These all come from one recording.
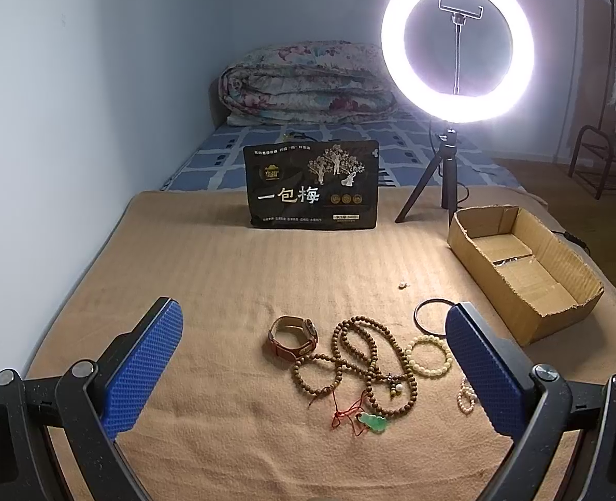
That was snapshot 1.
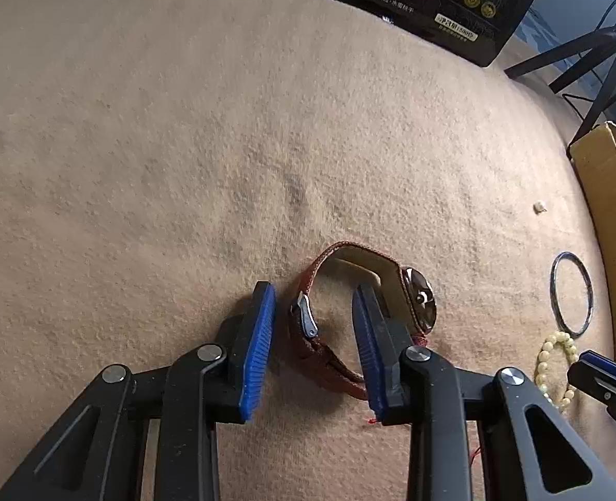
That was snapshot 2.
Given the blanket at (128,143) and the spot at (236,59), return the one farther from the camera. The spot at (236,59).
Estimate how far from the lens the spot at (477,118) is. 21.2 centimeters.
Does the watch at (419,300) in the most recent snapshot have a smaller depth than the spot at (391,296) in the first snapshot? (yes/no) Yes.
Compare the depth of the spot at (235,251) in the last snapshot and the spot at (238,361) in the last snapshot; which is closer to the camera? The spot at (238,361) in the last snapshot.
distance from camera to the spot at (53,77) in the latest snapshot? 12.1 centimeters.
